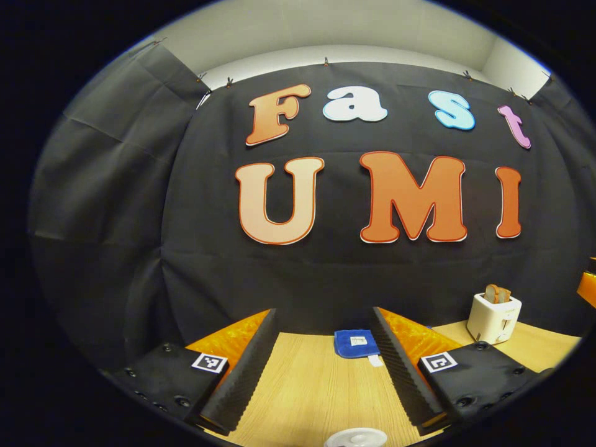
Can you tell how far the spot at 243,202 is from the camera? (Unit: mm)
673

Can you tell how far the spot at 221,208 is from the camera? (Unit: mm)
689

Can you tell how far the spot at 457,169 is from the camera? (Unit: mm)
452

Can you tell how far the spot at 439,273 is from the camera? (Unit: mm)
485

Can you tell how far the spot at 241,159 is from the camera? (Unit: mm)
693

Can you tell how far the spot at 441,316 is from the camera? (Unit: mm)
484

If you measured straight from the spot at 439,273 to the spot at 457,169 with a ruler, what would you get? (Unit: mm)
384

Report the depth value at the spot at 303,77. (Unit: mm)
648

